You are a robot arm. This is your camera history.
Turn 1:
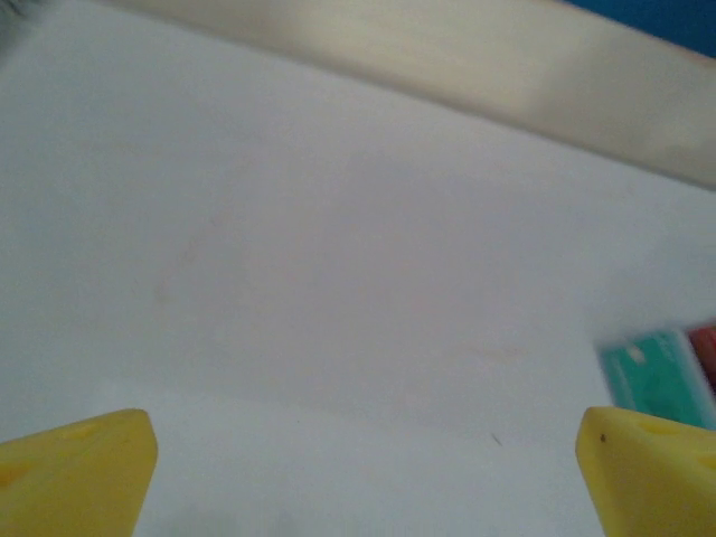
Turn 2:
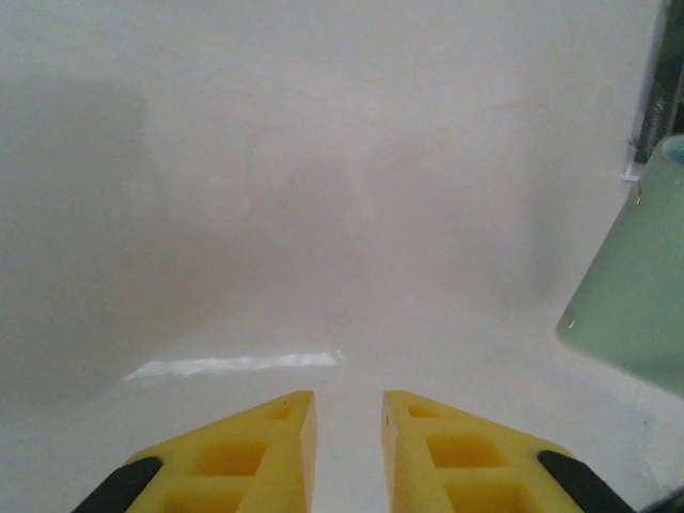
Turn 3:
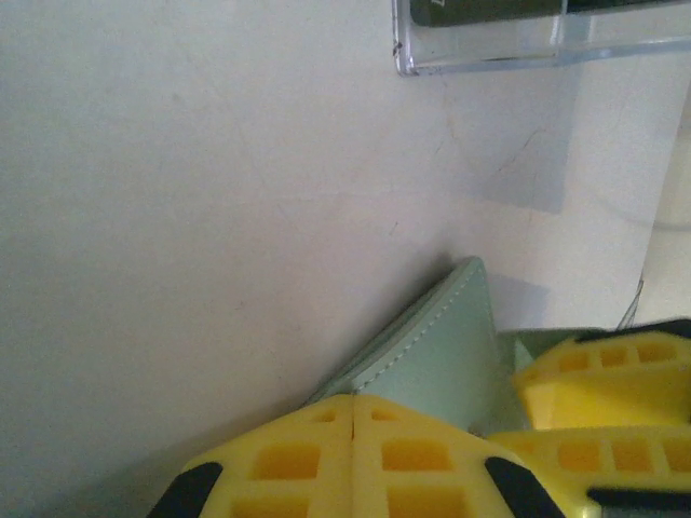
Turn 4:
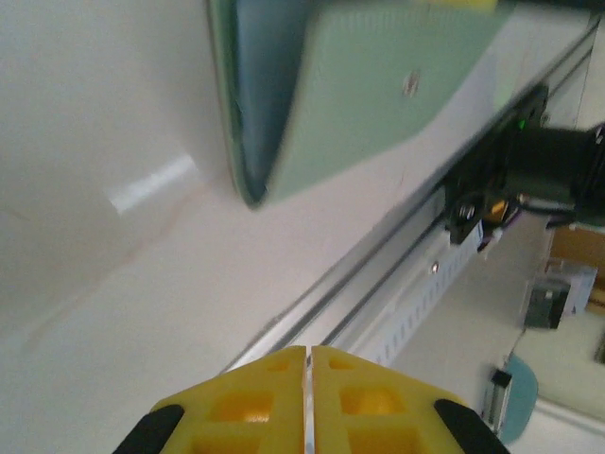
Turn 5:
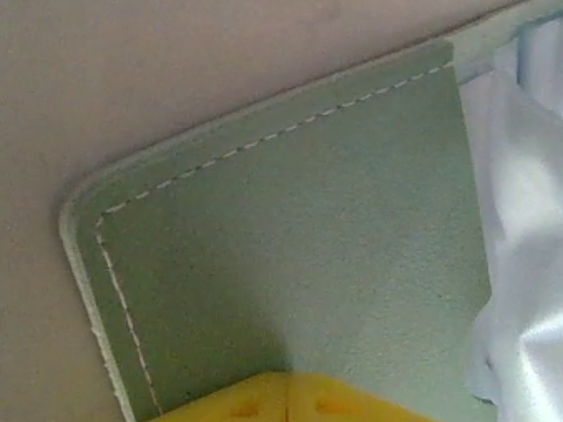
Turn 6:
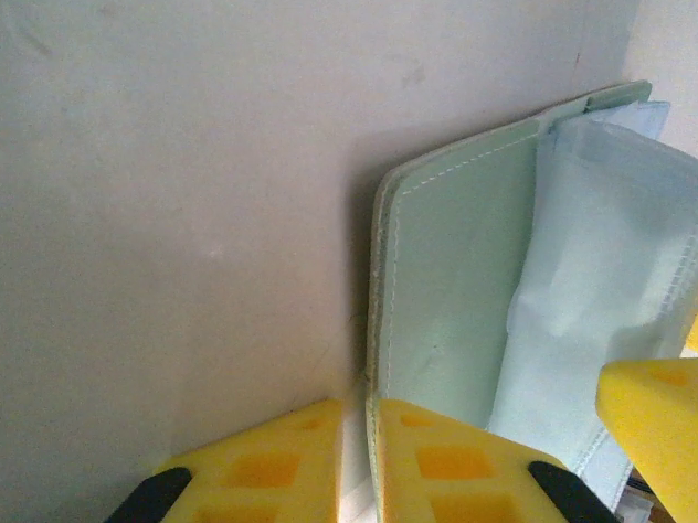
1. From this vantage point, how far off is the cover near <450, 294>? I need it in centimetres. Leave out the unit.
10.4
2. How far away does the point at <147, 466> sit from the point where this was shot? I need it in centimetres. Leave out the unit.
6.3
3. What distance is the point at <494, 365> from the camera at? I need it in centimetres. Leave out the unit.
14.1
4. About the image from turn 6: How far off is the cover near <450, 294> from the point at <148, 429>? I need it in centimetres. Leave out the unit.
7.0
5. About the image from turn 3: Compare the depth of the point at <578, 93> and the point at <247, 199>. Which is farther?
point at <578, 93>
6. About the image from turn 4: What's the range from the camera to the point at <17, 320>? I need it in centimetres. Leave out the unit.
9.8
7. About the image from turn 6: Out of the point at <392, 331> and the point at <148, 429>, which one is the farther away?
point at <392, 331>
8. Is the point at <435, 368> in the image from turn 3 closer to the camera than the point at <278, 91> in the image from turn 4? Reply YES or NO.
YES
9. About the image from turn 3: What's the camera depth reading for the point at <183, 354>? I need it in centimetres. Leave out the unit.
6.7
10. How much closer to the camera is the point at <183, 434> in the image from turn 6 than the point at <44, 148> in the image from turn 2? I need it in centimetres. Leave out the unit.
2.1
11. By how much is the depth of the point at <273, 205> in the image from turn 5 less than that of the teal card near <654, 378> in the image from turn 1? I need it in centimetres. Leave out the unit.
25.4
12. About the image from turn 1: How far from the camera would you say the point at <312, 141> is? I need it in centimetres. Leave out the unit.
41.3
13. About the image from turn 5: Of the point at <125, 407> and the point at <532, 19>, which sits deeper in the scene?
point at <532, 19>
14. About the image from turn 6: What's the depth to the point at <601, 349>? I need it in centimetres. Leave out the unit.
11.2
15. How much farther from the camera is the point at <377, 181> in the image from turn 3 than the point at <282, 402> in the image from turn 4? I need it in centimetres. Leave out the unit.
2.8
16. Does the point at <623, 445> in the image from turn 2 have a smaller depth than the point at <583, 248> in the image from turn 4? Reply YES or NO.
YES
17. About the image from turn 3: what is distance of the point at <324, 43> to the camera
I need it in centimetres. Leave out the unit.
7.3
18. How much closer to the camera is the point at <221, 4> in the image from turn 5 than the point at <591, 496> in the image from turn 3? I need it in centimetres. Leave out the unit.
2.3
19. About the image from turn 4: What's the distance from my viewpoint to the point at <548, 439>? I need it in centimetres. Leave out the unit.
193.5
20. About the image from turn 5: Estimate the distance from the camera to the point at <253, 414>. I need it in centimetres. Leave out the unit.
7.9
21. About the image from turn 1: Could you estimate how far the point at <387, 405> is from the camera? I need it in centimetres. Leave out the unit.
30.5
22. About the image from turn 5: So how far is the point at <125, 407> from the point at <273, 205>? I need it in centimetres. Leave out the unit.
3.1
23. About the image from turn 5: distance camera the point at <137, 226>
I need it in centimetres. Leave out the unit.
7.5
